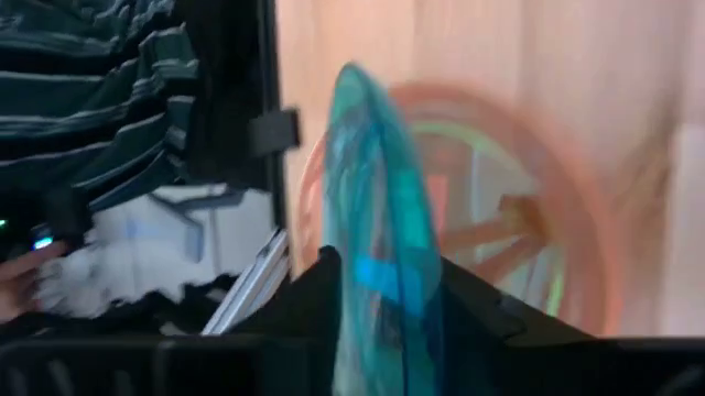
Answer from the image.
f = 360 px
- For alignment with the blurred pink plate located at (578, 221), would you move the gripper left or right? Tell me briefly.
- From what I can see, right.
- In the gripper's frame of reference, is the blurred pink plate located at (578, 221) up or down from the jaws' axis, and how much? Tell me briefly.
- Just 0.2 cm up.
- Along the approach axis only, how far from the fingertips to the blurred pink plate located at (578, 221)? Tell me briefly.
- Looks like 2.5 cm.
